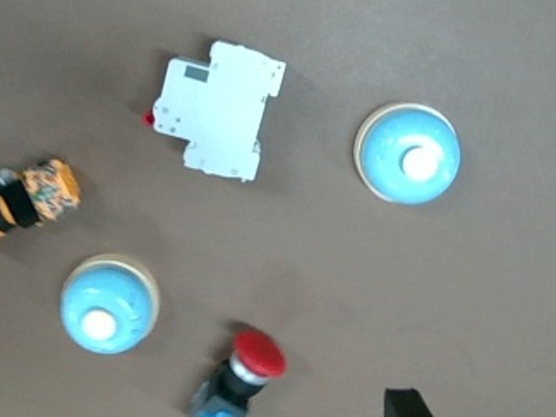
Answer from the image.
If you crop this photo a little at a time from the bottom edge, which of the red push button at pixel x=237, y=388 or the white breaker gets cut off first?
the red push button
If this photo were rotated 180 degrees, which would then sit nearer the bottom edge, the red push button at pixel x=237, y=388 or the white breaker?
the white breaker
